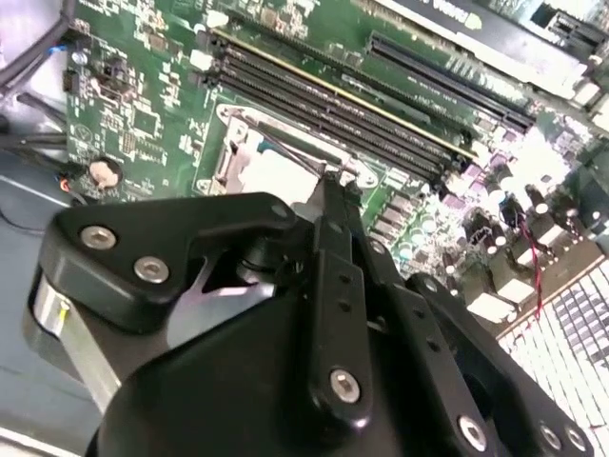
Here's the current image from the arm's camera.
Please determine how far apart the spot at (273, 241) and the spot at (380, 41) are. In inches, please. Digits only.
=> 4.7
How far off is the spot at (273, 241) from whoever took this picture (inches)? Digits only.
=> 4.2
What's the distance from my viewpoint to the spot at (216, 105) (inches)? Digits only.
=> 8.5
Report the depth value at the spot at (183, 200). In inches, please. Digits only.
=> 3.8
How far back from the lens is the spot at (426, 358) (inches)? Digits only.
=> 3.0
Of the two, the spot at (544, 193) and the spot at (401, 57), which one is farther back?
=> spot at (544, 193)
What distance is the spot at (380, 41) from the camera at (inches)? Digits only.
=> 6.9
